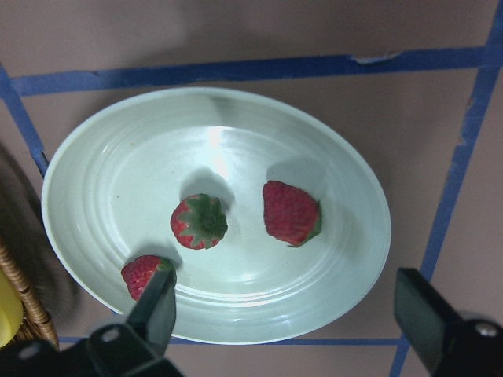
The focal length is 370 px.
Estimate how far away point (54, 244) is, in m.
0.215
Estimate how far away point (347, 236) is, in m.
0.219
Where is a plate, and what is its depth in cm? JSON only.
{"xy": [111, 172], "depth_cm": 20.3}
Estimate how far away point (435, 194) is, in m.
0.212
